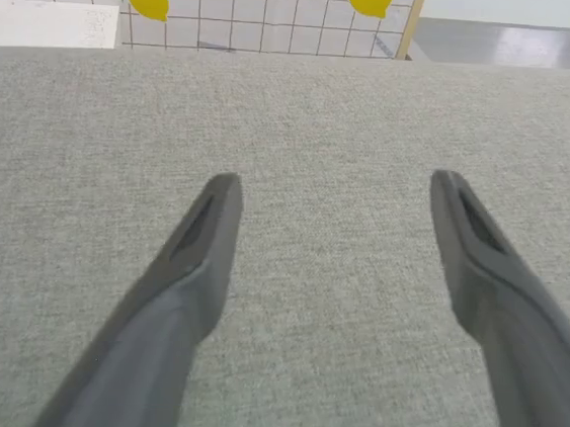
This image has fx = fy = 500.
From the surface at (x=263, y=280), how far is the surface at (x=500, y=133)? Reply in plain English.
Estimated: 0.152 meters.
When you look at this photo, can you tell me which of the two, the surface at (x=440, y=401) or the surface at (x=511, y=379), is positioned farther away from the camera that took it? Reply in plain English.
The surface at (x=440, y=401) is farther.
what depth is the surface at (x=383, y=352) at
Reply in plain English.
Roughly 0.143 meters.
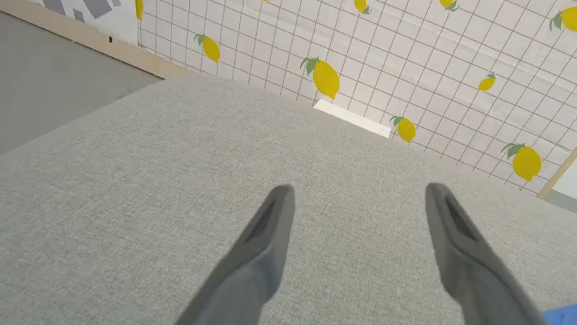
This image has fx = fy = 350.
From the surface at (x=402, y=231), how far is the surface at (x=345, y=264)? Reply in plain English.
Estimated: 0.070 meters.
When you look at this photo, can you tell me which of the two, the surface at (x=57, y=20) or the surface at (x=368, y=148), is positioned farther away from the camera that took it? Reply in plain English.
The surface at (x=57, y=20) is farther.
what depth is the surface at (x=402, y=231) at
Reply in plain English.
Roughly 0.286 meters.
